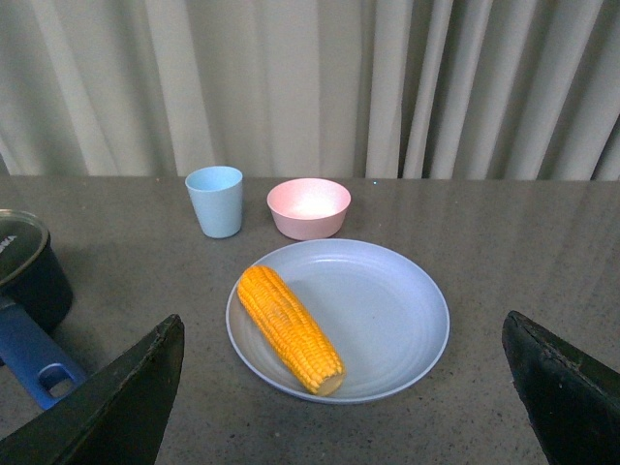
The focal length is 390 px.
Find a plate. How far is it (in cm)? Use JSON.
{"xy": [378, 305], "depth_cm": 43.0}
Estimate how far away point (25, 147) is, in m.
0.712
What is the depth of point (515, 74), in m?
0.603
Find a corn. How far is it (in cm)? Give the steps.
Position in the image: (289, 328)
Opposite edges: (271, 344), (310, 316)
Size in the image = √((310 - 271)² + (344 - 316)²) = 48 px
Real size ≈ 4.4 cm
Depth = focal length · real size / size in the image = 390 · 4.4 / 48 = 35.8 cm
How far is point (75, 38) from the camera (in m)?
0.584
